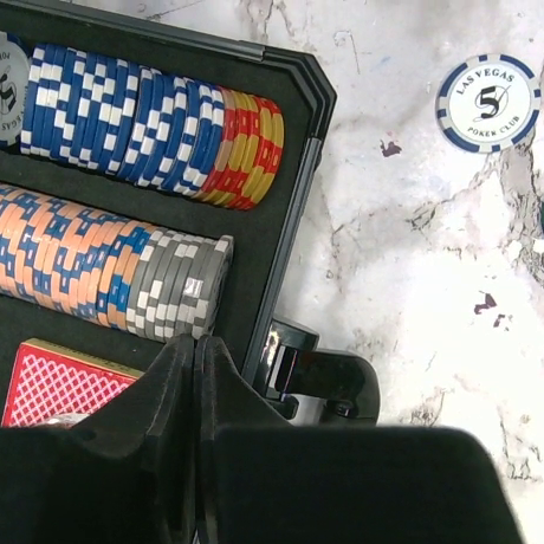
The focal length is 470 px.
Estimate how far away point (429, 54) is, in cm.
19.6
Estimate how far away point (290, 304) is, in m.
0.212
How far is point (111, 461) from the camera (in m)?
0.042
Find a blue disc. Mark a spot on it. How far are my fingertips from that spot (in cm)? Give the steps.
Where the fingertips would meet: pixel (198, 348), depth ≈ 14.9 cm
Blue disc: pixel (101, 154), depth ≈ 15.8 cm
Forward = object depth - fingertip depth = 15.8 - 14.9 = 0.9 cm
Right of the fingertips ≈ -3.4 cm
Down from the fingertips ≈ -6.5 cm
Straight-line distance = √(forward² + right² + down²) = √(0.9² + (-3.4)² + (-6.5)²) = 7.4 cm
